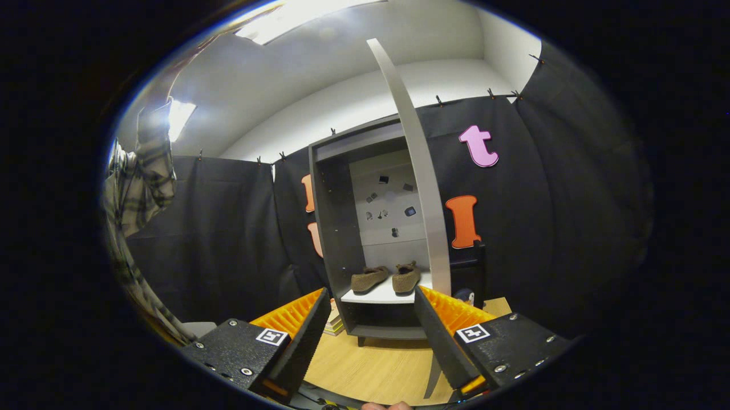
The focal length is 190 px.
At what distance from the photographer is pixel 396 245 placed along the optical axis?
765 millimetres

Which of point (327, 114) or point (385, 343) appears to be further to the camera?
point (327, 114)

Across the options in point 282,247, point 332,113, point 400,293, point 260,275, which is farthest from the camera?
point 332,113

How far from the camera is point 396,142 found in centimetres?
57.3

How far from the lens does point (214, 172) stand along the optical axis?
0.932m

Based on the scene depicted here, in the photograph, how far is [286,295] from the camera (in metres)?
1.128

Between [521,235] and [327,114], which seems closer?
[521,235]

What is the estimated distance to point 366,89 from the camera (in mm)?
1445

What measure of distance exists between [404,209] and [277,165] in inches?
49.60

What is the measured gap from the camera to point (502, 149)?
2.575ft

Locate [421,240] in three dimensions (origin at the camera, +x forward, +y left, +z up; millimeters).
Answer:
(729, -202, -131)

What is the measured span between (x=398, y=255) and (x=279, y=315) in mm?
704

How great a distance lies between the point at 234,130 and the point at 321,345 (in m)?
3.170

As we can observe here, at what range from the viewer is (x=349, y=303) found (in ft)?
2.019

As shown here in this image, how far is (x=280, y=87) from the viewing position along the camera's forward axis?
1.534m

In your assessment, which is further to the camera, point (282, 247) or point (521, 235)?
point (282, 247)

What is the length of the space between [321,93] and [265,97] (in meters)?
0.766

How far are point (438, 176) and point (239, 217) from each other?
129.2 centimetres

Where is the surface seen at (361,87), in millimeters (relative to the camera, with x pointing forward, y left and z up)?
(1468, 92, 1425)

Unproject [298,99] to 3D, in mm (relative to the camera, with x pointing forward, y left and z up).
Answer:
(1875, 946, 1694)

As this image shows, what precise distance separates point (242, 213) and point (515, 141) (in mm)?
1811

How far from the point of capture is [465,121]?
2.851 ft

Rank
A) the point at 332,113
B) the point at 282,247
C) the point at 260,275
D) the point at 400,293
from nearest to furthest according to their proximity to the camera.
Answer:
the point at 400,293 < the point at 260,275 < the point at 282,247 < the point at 332,113
